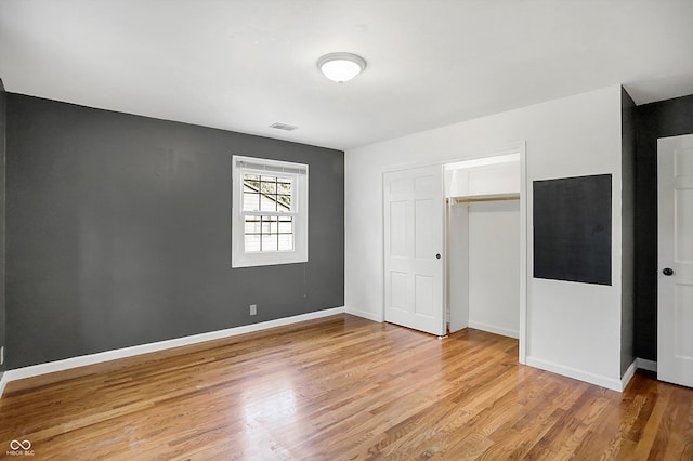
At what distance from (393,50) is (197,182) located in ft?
9.41

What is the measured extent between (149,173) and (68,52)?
163 cm

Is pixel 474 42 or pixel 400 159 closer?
pixel 474 42

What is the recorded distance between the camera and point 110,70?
9.27 feet

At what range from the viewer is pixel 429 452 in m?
2.22

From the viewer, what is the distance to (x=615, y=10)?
6.66 ft

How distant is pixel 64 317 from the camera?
3.51 meters

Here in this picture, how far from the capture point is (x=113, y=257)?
149 inches

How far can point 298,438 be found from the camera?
7.77 ft

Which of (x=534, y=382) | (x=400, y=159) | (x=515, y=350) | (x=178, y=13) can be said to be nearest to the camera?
(x=178, y=13)

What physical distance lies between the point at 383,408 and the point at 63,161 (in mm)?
3683

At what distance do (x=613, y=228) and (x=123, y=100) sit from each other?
180 inches

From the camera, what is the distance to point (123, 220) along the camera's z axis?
3852 millimetres

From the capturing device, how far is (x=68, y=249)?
3.54m

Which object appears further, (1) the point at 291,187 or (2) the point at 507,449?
(1) the point at 291,187

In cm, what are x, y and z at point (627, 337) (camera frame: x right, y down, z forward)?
(252, 96, 330)

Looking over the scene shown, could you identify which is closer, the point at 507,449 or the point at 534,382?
the point at 507,449

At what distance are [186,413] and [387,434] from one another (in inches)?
57.5

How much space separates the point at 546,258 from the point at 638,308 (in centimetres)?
108

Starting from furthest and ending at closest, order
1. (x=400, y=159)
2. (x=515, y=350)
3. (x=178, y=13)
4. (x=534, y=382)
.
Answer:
1. (x=400, y=159)
2. (x=515, y=350)
3. (x=534, y=382)
4. (x=178, y=13)

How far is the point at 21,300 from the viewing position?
331cm

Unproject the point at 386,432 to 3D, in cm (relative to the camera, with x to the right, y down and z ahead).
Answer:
(26, 134, 245)

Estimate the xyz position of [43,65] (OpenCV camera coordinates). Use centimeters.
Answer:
(-224, -122, 272)
